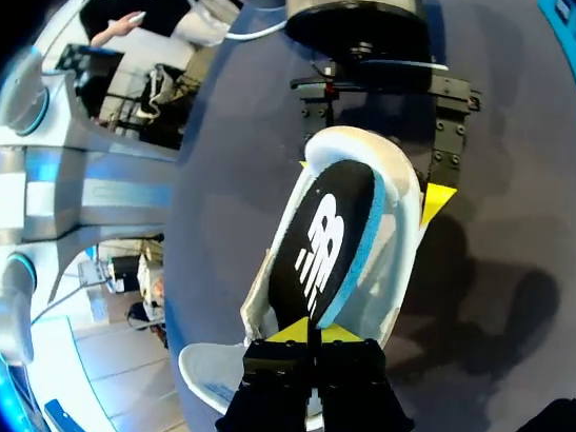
> Please tell me the depth of the point at x=146, y=352 as seen from the camera. Report lengths in m. Answer in a sentence.
The point at x=146, y=352 sits 1.788 meters from the camera.
> For this image, is the point at x=181, y=305 less than 0.18 meters away from the camera?
no
> camera to the point at x=455, y=223 longer than camera to the point at x=218, y=140?
no
> Depth to the point at x=480, y=233, please. Report lengths in m. Answer in a sentence.
In camera coordinates, the point at x=480, y=233 has a depth of 0.134 meters.
